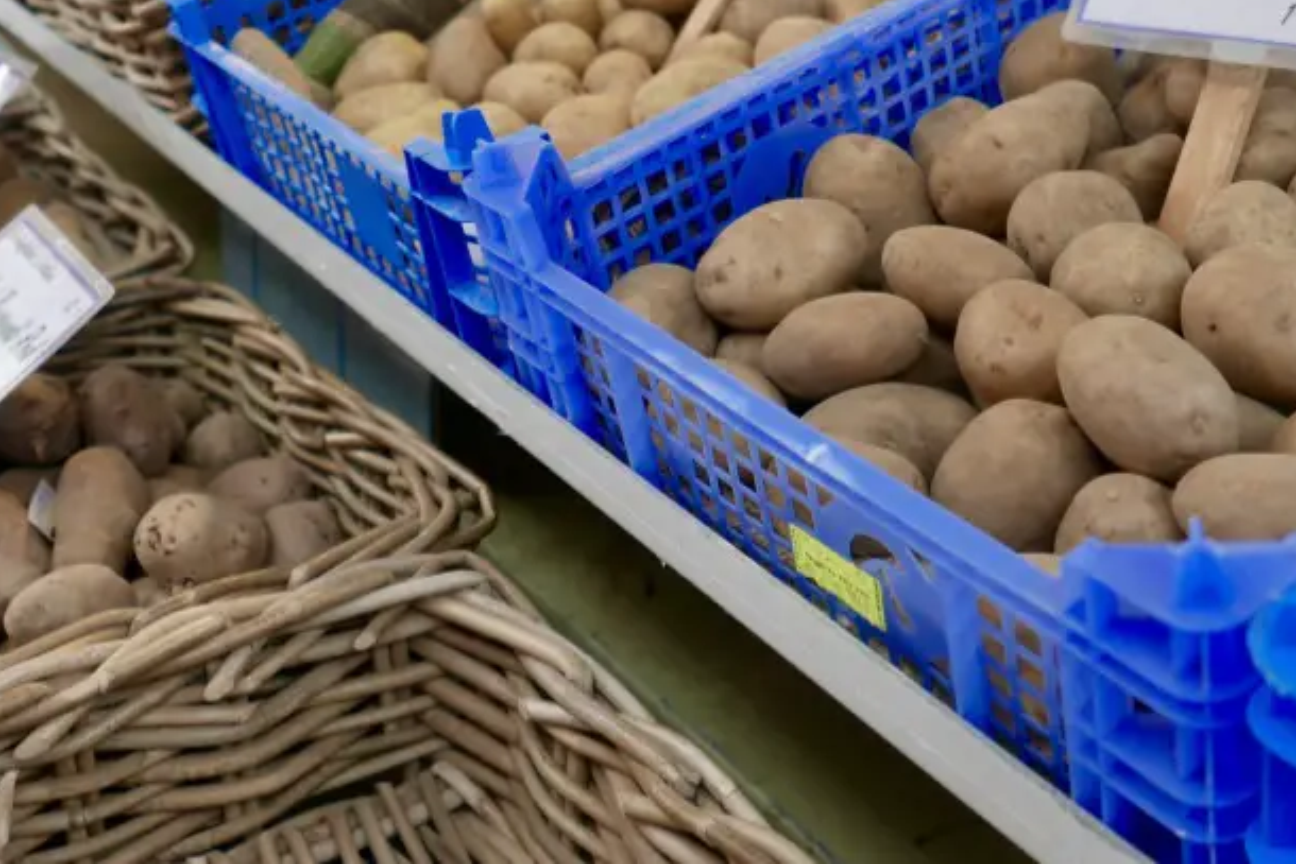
Please report the distance between the lens and point (377, 595). [centimeters] Tell me briefly.
Answer:
Around 84.0 cm.
is the wooden sign stake at (1214, 141) closer than 40 cm to the camera
Return a boolean.
Answer:
False
Which is more close to camera, the potato at (1273, 502) or point (79, 423)? Tell me briefly.
Answer:
The potato at (1273, 502), by the look of it.
Need depth of the brown potato at (1288, 321) from the camera. [centimeters] Tell me briefly.
Answer:
About 68.4 cm.
What is the Euclidean distance between the brown potato at (1288, 321) and the potato at (1273, 502), in centimeters? Tell me briefly.
Answer:
About 7.6 cm, straight-line.
how far away is point (1029, 512) from the camera in this shot
[centimeters] Tell me briefly.
Answer:
It's 68.8 cm away.
